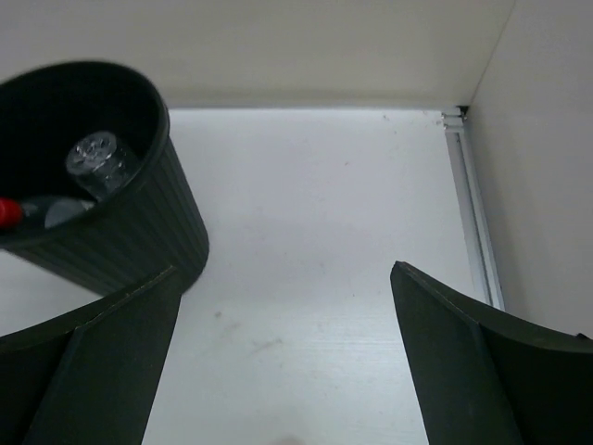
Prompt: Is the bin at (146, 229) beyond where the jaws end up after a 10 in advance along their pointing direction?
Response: no

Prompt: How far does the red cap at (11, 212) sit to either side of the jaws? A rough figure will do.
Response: 30 cm left

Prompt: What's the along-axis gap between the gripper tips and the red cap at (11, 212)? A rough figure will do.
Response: 18 cm

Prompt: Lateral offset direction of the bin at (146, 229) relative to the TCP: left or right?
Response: left

